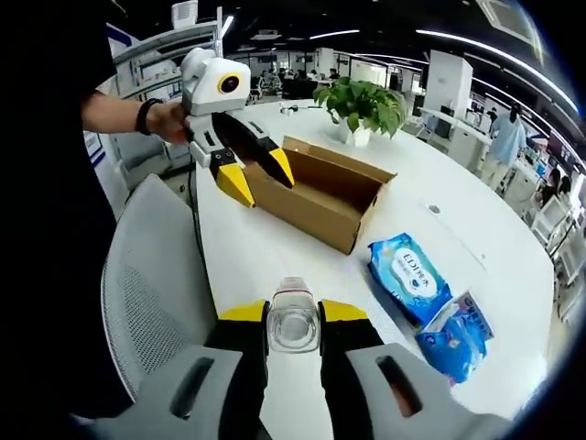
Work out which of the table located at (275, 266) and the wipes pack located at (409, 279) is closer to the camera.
The wipes pack.
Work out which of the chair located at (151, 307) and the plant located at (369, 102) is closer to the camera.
The chair.
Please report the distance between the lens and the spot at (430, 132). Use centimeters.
Approx. 312.1 cm.
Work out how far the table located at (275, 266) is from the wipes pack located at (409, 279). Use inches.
Approx. 9.5 in.
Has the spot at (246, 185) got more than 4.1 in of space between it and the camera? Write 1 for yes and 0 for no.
1
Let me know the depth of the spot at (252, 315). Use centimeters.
Approx. 8.7 cm.
